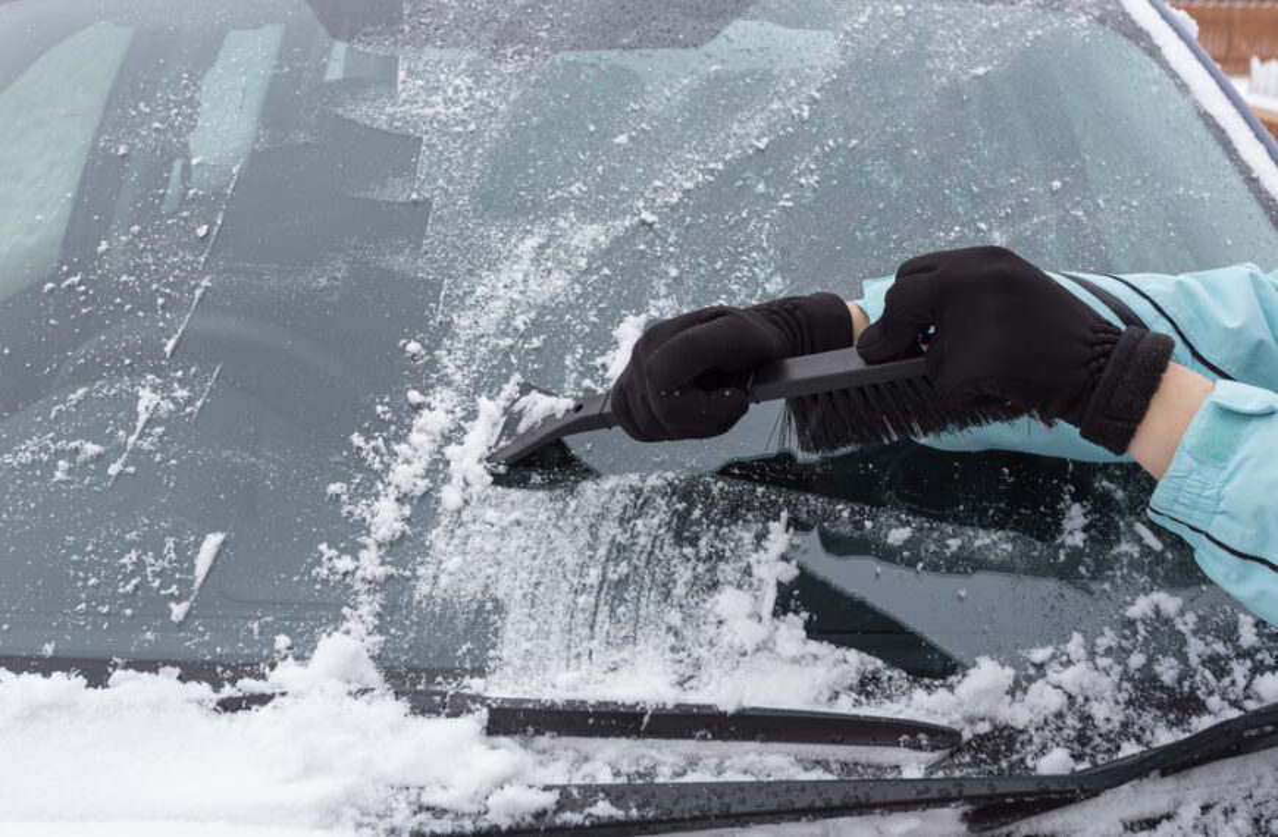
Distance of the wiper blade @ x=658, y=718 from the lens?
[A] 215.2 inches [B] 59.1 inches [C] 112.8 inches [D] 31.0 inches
D
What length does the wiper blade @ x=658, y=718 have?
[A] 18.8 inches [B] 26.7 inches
A
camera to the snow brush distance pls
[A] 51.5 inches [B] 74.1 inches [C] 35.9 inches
C
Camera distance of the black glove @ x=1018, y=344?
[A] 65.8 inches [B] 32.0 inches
B
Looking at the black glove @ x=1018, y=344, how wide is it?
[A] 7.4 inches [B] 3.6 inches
B
